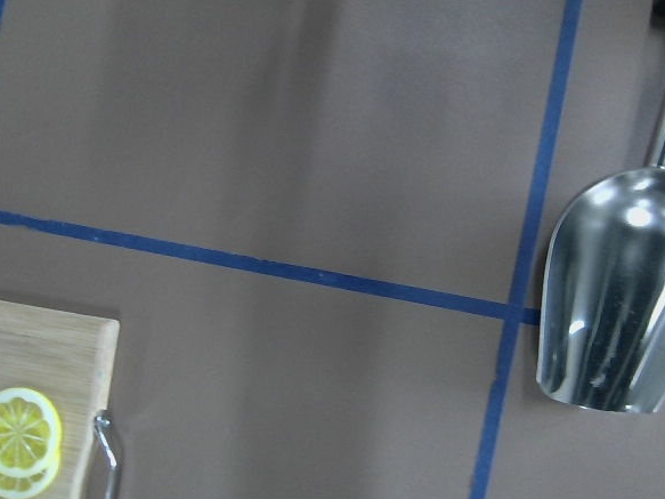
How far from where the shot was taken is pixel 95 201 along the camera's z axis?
375mm

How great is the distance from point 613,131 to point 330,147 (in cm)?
18.1

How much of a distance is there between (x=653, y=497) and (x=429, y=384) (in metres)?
0.152

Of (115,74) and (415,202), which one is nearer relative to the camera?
(415,202)

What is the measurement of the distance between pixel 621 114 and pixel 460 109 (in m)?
0.100

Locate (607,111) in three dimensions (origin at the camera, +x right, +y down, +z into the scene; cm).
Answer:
(17.5, -8.8, 33.6)

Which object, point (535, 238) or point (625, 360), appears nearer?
point (625, 360)

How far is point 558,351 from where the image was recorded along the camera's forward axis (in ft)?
1.033

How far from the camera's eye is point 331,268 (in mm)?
353

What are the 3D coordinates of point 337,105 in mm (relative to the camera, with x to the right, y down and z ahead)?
(3, -97, 357)

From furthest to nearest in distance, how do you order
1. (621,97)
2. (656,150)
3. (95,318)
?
(95,318) > (621,97) > (656,150)

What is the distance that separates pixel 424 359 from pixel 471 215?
9.9 cm

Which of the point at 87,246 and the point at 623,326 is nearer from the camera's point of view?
the point at 623,326

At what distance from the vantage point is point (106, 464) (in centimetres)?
36.1

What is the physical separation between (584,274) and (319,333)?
0.167 meters

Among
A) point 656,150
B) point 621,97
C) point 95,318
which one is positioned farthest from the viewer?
point 95,318

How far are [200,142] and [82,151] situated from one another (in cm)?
8.7

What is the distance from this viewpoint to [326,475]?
13.71 inches

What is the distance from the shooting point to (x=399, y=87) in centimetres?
35.2

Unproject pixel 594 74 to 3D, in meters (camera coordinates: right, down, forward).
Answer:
(0.168, -0.112, 0.337)

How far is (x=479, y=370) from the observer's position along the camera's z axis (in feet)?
1.114

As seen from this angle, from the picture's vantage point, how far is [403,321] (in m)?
0.346

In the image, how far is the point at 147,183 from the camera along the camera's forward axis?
0.370m
